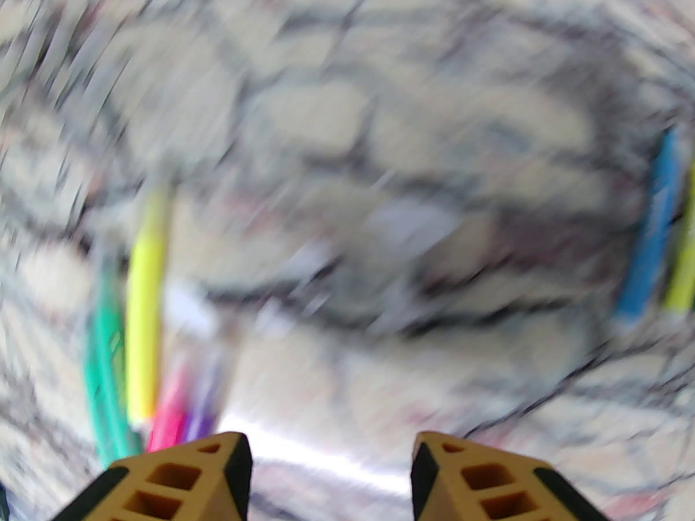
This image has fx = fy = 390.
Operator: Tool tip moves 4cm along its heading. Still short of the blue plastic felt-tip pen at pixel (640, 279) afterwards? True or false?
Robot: True
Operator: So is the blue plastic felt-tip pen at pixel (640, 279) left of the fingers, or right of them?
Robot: Right
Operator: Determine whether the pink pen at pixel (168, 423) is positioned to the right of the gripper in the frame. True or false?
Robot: False
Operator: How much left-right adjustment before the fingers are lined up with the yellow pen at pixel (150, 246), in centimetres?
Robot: 8.9cm left
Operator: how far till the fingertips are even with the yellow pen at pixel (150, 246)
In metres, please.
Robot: Approx. 0.090m
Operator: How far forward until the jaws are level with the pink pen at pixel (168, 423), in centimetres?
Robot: Approx. 3.9cm
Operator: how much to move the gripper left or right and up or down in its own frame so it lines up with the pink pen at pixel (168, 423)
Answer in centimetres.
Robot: 8.2cm left and 7.1cm down
